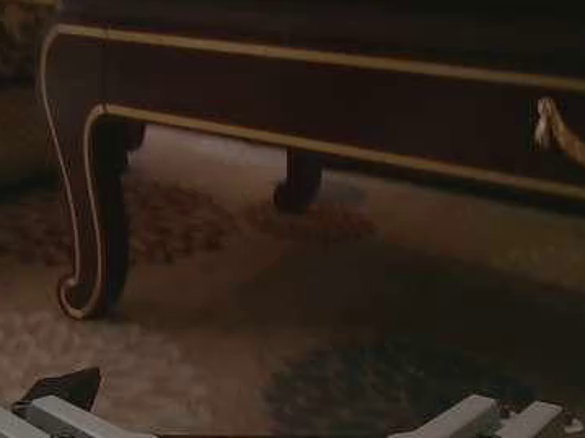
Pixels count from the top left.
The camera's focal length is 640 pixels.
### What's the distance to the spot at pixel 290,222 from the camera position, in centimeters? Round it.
137 centimeters.

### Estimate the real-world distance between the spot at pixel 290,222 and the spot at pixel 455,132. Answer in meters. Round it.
0.79 meters.

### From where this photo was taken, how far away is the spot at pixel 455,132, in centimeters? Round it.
59 centimeters.

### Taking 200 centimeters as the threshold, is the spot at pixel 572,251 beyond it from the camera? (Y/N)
N.

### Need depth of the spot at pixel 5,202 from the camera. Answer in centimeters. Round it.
127 centimeters.

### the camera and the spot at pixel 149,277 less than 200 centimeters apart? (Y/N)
Y.

